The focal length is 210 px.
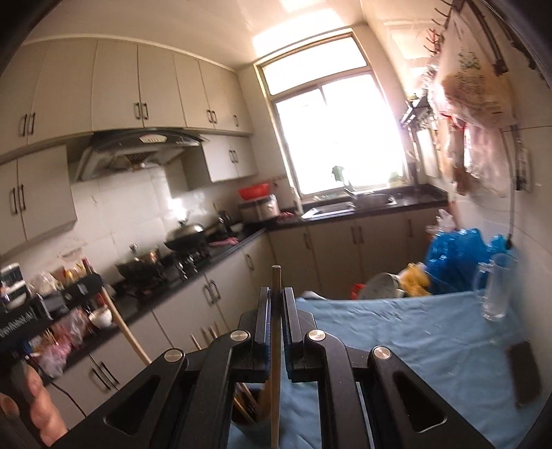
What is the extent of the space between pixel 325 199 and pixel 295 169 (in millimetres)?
466

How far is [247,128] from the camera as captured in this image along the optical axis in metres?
1.98

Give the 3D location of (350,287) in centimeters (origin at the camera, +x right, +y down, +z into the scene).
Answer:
(63.3, 39.7, 160.1)

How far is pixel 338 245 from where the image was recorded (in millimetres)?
1526

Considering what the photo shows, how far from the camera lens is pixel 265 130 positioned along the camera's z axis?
79.76 inches

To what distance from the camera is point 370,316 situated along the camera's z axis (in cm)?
50.5

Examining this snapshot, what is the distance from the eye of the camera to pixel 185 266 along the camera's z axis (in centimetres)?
120.7

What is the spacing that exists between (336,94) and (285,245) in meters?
1.57

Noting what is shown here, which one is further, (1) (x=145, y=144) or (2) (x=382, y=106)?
(2) (x=382, y=106)

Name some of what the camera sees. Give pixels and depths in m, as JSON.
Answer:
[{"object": "blue tablecloth", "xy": [397, 332], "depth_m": 0.414}]

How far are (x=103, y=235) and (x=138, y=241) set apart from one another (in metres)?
0.29

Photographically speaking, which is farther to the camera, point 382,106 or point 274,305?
point 382,106

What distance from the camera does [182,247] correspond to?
131.9 cm

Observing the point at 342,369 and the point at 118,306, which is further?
the point at 118,306

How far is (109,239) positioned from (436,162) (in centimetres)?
227.7

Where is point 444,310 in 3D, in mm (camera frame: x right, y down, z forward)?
(457, 190, 398)

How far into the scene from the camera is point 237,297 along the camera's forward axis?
136.8 cm

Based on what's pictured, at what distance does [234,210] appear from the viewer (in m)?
2.26
